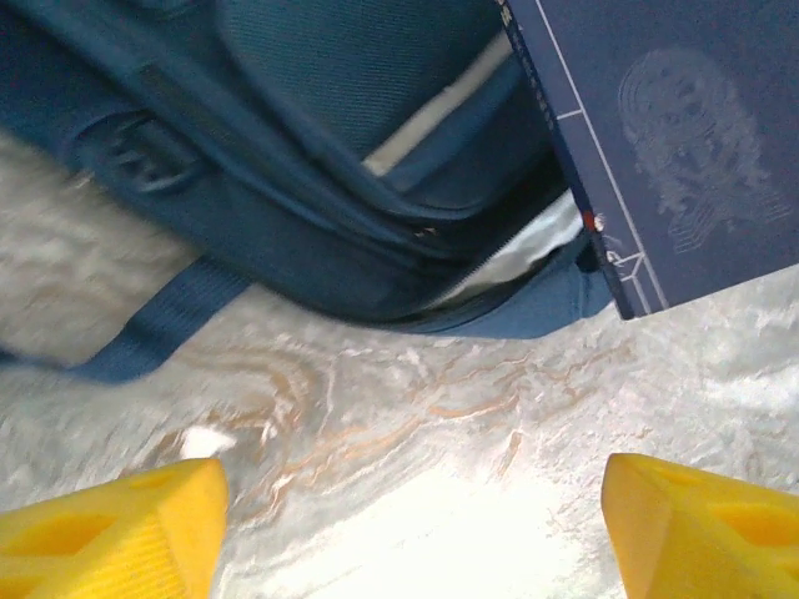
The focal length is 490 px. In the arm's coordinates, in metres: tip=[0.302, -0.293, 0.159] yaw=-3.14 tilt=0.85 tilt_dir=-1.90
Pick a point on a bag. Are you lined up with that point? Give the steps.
Bag: at (351, 155)
Going straight down, the gripper lands at: (305, 478)
Offset right in the image ≈ 0.001 m
Offset up in the image ≈ 0.128 m
Image right, in the arm's axes = (cos(yaw), sin(yaw)) = (cos(-3.14), sin(-3.14)) = (-1.000, -0.002)
Image up, in the arm's axes = (-sin(yaw), cos(yaw)) = (0.002, -1.000)
Move = offset right × image right + offset up × image up = 0.001 × (-1.000, -0.002) + 0.128 × (0.002, -1.000) = (-0.001, -0.128) m
Target = tip + move = (0.302, -0.293) + (-0.001, -0.128) = (0.301, -0.421) m
Distance to move = √((-0.001)² + (-0.128)²) = 0.128 m
Lined up (within 0.02 m)? 0.128 ≥ 0.02, so no
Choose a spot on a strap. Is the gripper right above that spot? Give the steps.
Strap: at (204, 287)
Going straight down, the gripper lands at: (305, 478)
Offset right in the image ≈ -0.052 m
Offset up in the image ≈ 0.080 m
Image right, in the arm's axes = (cos(yaw), sin(yaw)) = (cos(-3.14), sin(-3.14)) = (-1.000, -0.002)
Image up, in the arm's axes = (-sin(yaw), cos(yaw)) = (0.002, -1.000)
Move = offset right × image right + offset up × image up = -0.052 × (-1.000, -0.002) + 0.080 × (0.002, -1.000) = (0.052, -0.080) m
Target = tip + move = (0.302, -0.293) + (0.052, -0.080) = (0.354, -0.373) m
Distance to move = √(0.052² + (-0.080)²) = 0.095 m
Lined up (within 0.02 m)? 0.095 ≥ 0.02, so no
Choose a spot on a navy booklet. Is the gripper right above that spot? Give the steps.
Navy booklet: at (669, 99)
Going straight down, the gripper lands at: (305, 478)
Offset right in the image ≈ 0.082 m
Offset up in the image ≈ 0.110 m
Image right, in the arm's axes = (cos(yaw), sin(yaw)) = (cos(-3.14), sin(-3.14)) = (-1.000, -0.002)
Image up, in the arm's axes = (-sin(yaw), cos(yaw)) = (0.002, -1.000)
Move = offset right × image right + offset up × image up = 0.082 × (-1.000, -0.002) + 0.110 × (0.002, -1.000) = (-0.082, -0.110) m
Target = tip + move = (0.302, -0.293) + (-0.082, -0.110) = (0.220, -0.403) m
Distance to move = √((-0.082)² + (-0.110)²) = 0.137 m
Lined up (within 0.02 m)? 0.137 ≥ 0.02, so no
